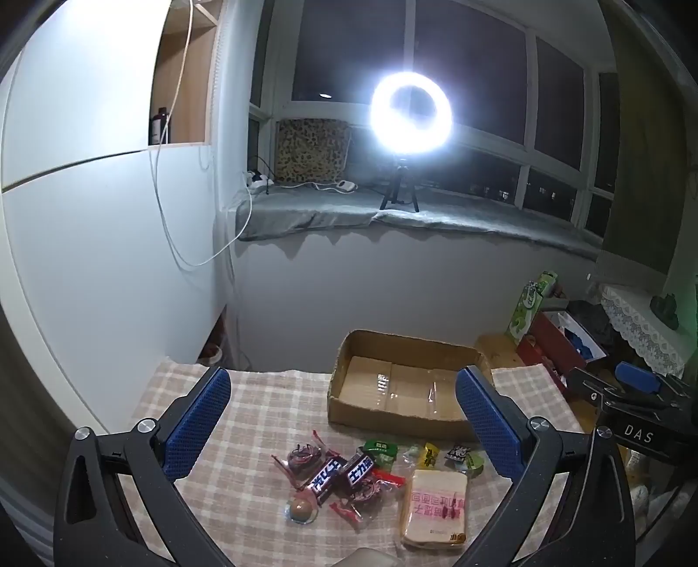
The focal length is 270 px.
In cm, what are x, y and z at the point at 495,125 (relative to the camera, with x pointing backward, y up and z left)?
(-123.6, 102.2, -93.7)

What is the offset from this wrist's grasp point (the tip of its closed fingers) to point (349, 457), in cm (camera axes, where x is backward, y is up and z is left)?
(-19.2, -19.8, -0.7)

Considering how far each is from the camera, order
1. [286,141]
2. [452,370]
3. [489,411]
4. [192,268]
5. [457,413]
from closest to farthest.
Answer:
[489,411] < [457,413] < [452,370] < [192,268] < [286,141]

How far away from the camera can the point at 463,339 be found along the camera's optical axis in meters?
0.984

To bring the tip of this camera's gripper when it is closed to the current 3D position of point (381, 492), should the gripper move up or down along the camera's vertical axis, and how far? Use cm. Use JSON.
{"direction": "down", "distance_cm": 21.4}

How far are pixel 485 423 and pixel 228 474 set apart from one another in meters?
0.345

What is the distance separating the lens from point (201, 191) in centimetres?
58.2

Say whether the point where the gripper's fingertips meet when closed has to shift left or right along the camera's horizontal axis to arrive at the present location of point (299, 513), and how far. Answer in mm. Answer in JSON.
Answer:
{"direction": "left", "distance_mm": 52}

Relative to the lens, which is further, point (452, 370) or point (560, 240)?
point (560, 240)

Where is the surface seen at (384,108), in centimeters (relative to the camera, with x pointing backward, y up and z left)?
(-66.7, 54.5, -11.9)

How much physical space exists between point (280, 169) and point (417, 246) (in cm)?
83.8

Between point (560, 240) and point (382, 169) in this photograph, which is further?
point (382, 169)

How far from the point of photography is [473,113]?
3.965 feet

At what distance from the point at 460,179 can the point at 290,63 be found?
118.8 centimetres

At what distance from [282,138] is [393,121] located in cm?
73.7

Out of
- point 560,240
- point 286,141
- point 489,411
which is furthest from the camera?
point 286,141

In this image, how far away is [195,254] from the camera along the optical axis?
592 mm

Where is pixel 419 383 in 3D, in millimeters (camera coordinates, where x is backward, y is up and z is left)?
(-450, -167, -135)

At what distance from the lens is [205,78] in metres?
0.485

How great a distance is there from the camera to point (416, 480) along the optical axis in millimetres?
261

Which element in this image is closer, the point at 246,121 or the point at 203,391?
the point at 203,391

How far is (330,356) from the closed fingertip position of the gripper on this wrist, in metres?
0.874

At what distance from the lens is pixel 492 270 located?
33.20 inches

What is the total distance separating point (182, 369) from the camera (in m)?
0.418

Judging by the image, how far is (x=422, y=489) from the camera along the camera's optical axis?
249 mm

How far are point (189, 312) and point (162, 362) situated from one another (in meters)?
0.178

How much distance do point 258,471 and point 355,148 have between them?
1376 mm
